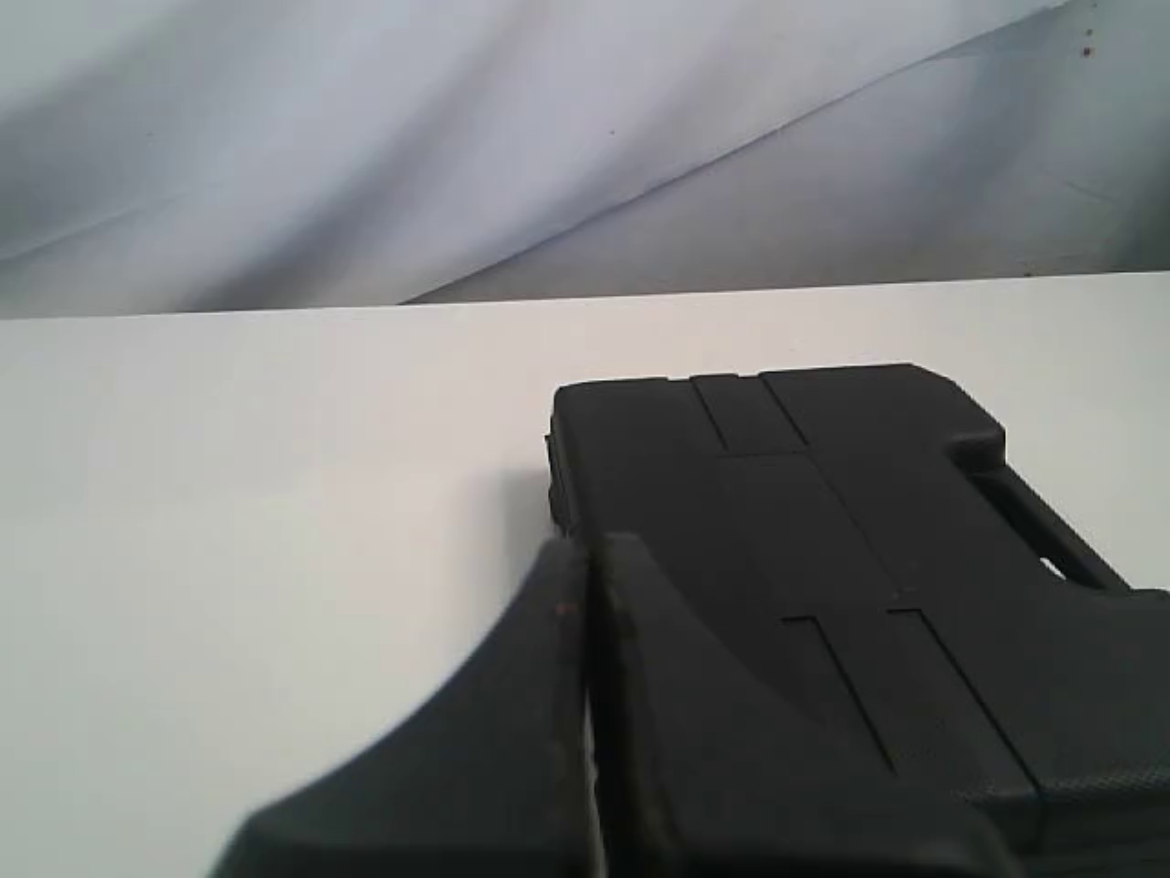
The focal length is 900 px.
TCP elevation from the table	0.19m
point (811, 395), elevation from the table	0.07m
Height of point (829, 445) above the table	0.07m
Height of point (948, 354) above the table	0.00m
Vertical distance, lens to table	0.27m
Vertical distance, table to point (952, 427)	0.07m
